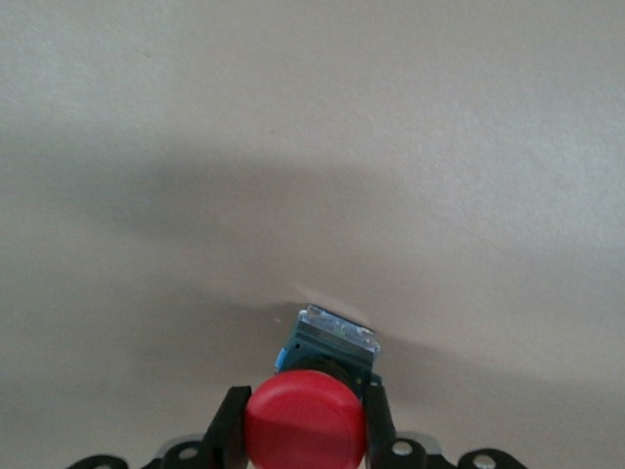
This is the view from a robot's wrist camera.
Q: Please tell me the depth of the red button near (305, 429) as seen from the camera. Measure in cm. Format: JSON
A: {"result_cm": 14.9}
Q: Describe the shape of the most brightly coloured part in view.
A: It is round, like a smooth disc or dome.
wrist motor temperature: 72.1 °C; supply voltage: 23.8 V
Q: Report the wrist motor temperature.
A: The wrist motor temperature is 72.1 °C.
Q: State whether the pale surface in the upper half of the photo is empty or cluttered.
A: The pale surface in the upper half is empty.
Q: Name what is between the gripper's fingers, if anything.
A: a red button
